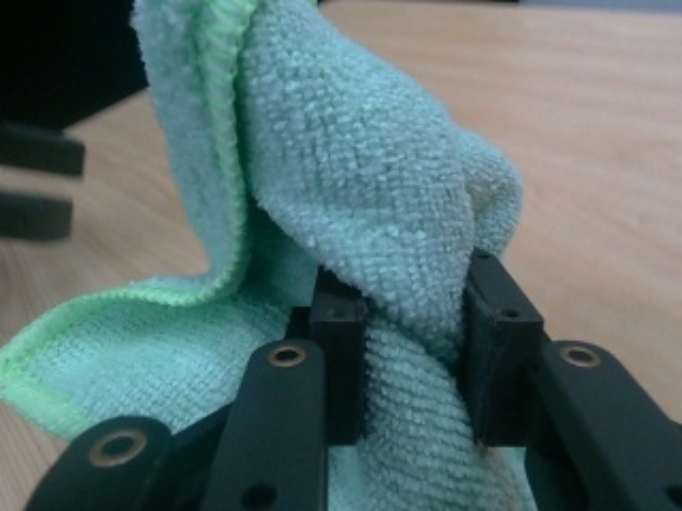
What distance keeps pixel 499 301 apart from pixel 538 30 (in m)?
0.410

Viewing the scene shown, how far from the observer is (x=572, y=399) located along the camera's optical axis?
6.0 cm

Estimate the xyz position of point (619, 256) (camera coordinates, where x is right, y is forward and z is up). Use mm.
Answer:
(125, 201, 0)

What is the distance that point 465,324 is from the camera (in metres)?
0.086

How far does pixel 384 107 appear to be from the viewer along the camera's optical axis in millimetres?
81

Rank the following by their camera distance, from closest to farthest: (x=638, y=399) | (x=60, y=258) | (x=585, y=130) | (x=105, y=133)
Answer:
1. (x=638, y=399)
2. (x=585, y=130)
3. (x=60, y=258)
4. (x=105, y=133)

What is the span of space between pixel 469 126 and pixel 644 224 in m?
0.135

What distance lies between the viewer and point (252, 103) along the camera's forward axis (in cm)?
8.1

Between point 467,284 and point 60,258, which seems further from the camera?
point 60,258

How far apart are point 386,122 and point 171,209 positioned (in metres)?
0.261

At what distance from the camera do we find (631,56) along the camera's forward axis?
332 mm

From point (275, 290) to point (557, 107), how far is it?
264 mm

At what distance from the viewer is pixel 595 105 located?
294 mm

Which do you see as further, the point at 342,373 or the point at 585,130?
the point at 585,130

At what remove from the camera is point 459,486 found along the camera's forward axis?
0.077 meters

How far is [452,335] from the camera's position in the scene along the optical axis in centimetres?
8.6

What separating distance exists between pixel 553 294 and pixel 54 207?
22.6cm

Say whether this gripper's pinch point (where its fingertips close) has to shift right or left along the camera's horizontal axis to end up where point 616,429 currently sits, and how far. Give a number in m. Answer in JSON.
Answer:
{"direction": "right", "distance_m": 0.019}

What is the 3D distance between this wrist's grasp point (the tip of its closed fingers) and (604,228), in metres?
0.153

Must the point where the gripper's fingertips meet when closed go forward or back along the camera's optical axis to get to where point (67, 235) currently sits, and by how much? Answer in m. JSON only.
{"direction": "forward", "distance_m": 0.118}

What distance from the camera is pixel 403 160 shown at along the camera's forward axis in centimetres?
8.1

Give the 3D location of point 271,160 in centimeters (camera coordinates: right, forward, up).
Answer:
(-1.2, 8.4, 1.7)

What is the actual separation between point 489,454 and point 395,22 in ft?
1.660

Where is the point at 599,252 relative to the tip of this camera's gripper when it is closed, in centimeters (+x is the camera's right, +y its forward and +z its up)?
(10.4, 9.3, 1.0)

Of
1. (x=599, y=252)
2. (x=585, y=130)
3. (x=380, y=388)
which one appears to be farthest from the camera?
(x=585, y=130)

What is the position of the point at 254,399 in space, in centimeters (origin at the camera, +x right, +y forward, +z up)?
(-1.2, 6.3, -1.9)

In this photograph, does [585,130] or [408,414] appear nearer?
[408,414]
